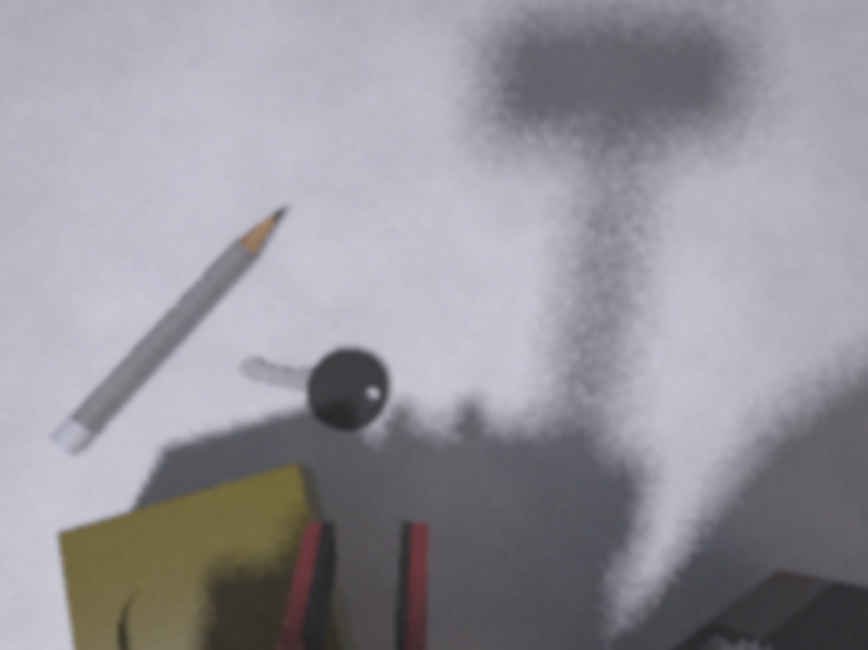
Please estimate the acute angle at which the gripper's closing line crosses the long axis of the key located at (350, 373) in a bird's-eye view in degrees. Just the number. 9
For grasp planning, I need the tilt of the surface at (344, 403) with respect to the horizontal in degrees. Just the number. 0
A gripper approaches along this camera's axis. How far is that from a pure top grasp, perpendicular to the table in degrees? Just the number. 15
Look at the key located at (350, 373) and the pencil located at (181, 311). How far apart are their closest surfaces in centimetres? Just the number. 1.8
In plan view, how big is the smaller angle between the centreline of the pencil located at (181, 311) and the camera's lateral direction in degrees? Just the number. 53
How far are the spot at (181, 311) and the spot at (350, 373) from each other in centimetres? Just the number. 5.3
